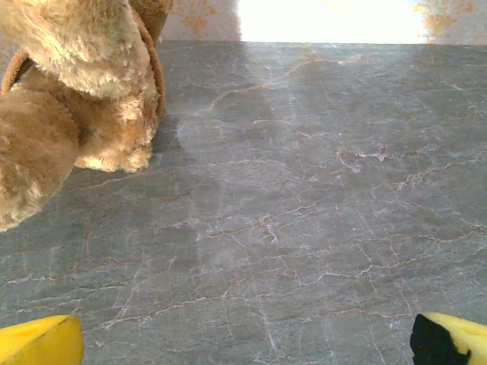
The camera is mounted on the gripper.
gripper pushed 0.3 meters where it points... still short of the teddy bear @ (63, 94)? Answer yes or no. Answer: No.
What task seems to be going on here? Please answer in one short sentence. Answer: The open gripper may be about to pick up or move the stuffed toy, though one photo can't confirm it.
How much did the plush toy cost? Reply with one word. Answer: Unknown
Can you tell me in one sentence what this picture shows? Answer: A fluffy light-brown stuffed toy with a brown band around it sits at the upper left of a grey, marble-patterned surface, with yellow gripper tips at the two bottom corners.
